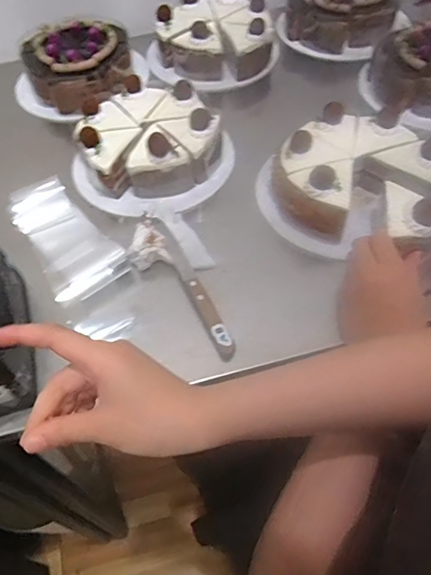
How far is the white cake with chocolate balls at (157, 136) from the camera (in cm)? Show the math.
Edge pixels: (73, 136), (222, 136)
Physical size: about 19.1 cm
Size in pixels = 222 - 73 = 149 px
Focal length: about 450 px
Depth = focal length * physical size / size in pixels = 450 * 19.1 / 149 = 57.7 cm
